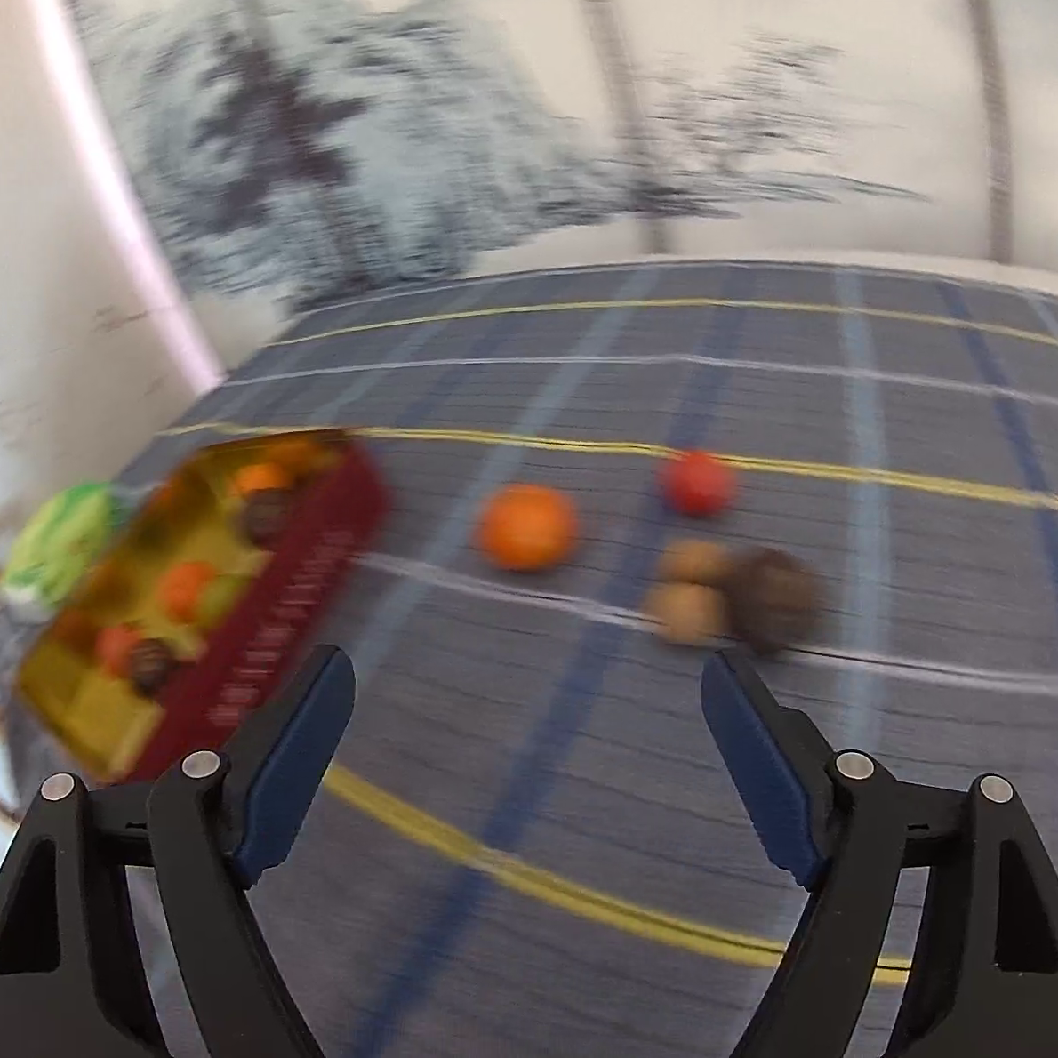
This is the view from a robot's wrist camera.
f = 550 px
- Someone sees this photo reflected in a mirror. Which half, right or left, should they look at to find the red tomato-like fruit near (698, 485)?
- left
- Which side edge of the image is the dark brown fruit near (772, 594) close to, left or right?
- right
